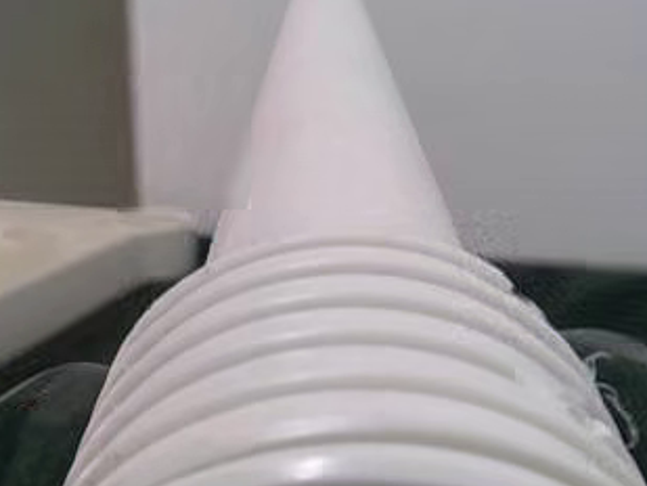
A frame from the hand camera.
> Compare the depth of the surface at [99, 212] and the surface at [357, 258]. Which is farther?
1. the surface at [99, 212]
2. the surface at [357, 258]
1
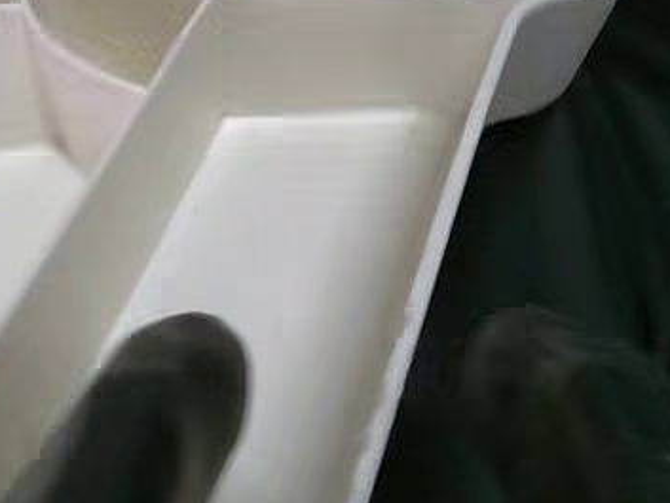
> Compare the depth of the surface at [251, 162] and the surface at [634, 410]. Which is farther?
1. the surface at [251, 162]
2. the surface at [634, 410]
1
